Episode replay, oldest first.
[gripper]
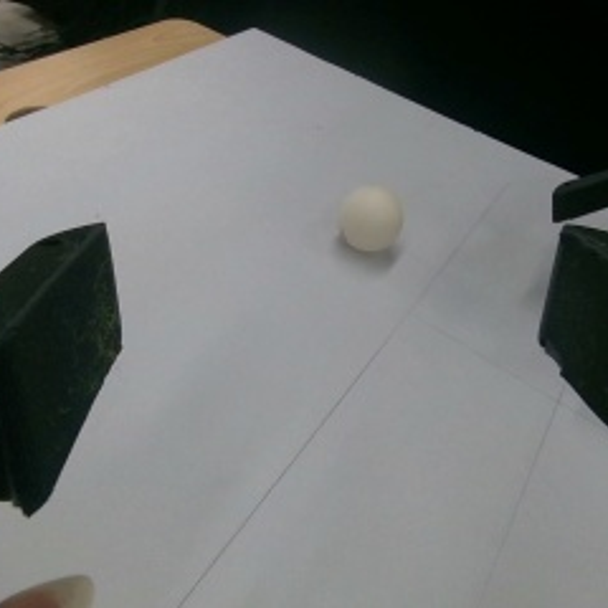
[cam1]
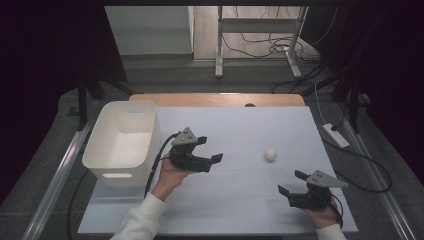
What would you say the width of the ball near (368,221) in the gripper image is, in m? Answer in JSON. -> {"value_m": 0.039}
